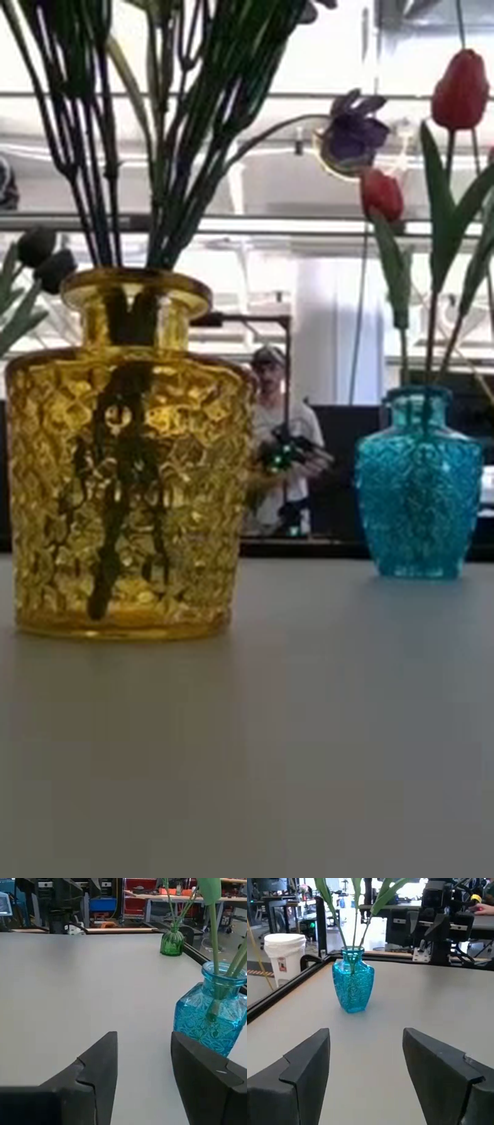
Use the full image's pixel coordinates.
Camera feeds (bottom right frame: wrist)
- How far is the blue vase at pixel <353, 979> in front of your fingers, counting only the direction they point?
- 321 millimeters forward.
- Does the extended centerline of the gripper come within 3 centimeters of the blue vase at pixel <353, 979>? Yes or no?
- No.
